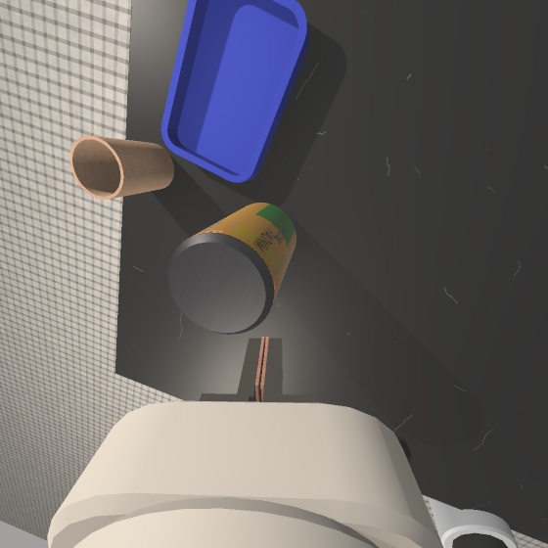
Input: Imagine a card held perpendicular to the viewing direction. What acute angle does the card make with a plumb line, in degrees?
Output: 64°
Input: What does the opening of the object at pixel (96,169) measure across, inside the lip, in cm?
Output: 4 centimeters
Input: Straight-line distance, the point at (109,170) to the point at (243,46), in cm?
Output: 15 centimeters
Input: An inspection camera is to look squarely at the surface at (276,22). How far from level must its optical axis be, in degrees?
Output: 90°
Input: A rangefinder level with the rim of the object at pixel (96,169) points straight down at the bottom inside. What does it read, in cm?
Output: 7 centimeters
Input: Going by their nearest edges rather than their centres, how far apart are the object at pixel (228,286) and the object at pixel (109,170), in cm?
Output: 7 centimeters
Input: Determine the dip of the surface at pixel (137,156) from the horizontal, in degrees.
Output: 89°
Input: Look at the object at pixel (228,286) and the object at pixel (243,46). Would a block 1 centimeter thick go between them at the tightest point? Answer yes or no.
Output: yes
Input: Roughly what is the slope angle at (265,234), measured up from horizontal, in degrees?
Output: 90°
